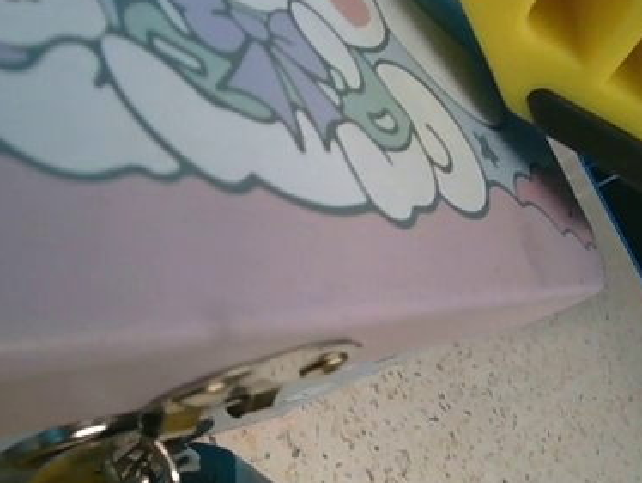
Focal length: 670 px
**Question:** Which lies at the greater depth: the point at (266, 212) or the point at (555, 121)?
**Answer:** The point at (555, 121) is the more distant one.

**Question:** Please compute the straight-line distance between the point at (555, 121) and the point at (194, 200). Report lengths in cm.
**Answer:** Straight line: 6.8 centimetres.

**Question:** what depth is the point at (594, 207) at
Report lengths in cm.
**Answer:** Estimated at 51.6 centimetres.

**Question:** What's the camera's distance to the point at (194, 200), in cm?
**Answer:** Approximately 4.2 centimetres.

**Question:** How much is the distance from the point at (424, 158) to the point at (594, 207), in cm?
**Answer:** roughly 48.4 centimetres

**Question:** Find the distance between the point at (266, 212) and the point at (354, 74). Report lengths in cm.
**Answer:** My estimate is 2.6 centimetres.

**Question:** Depth to the point at (430, 336), please. Report lengths in cm.
**Answer:** I'd say 7.1 centimetres.

